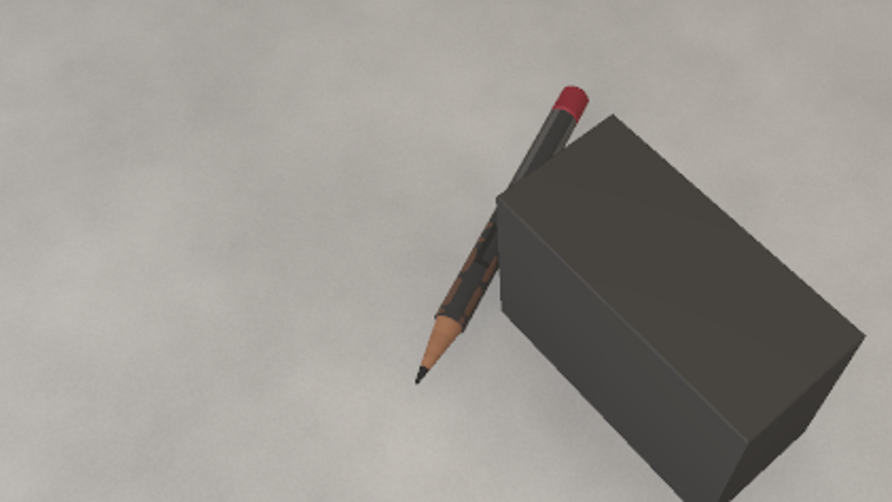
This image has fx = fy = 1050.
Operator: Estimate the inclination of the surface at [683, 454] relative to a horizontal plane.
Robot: about 90°
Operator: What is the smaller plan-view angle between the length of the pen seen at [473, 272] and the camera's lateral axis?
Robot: about 63°
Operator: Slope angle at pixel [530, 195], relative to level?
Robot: about 0°
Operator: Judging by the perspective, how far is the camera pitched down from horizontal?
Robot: about 59°
